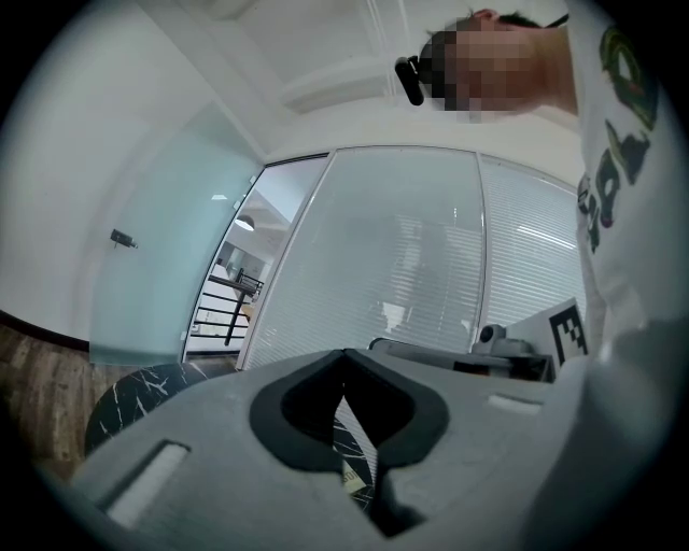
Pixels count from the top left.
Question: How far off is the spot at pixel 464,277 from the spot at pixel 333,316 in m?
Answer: 0.642 meters

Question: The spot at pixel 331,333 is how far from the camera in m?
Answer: 0.751 meters

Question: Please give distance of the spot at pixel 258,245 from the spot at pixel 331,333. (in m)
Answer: 3.247 meters

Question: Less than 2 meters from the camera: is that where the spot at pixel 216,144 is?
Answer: Yes

